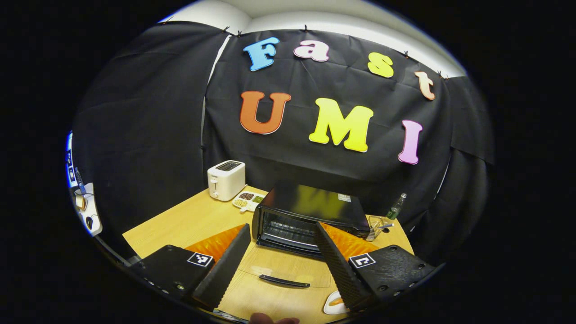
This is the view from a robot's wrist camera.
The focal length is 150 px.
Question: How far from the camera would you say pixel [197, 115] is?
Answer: 27.5 inches.

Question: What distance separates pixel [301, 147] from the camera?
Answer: 29.6 inches.

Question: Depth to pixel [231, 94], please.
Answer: 28.5 inches.

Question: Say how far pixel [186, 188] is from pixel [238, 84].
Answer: 32.6 inches.

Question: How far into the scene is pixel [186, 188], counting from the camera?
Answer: 30.3 inches.

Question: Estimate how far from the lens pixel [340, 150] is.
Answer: 28.1 inches.

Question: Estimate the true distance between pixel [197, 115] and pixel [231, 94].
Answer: 10.0 inches.

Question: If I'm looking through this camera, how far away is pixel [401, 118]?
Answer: 23.4 inches.

